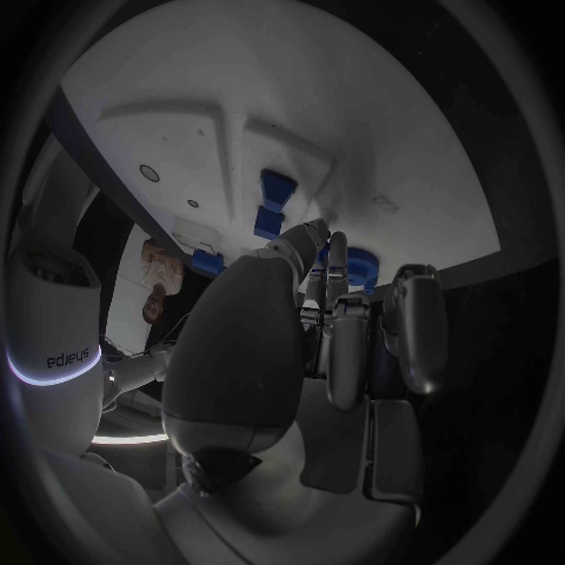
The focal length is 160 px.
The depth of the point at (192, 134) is 6.6 cm.
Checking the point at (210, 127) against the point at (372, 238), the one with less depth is the point at (210, 127).
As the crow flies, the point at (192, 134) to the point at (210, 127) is 1.4 cm.
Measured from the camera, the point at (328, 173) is 8.2 cm away.
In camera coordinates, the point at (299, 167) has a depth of 7.6 cm.
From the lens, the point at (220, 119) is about 6.3 cm away.
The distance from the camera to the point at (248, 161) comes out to 7.9 cm.
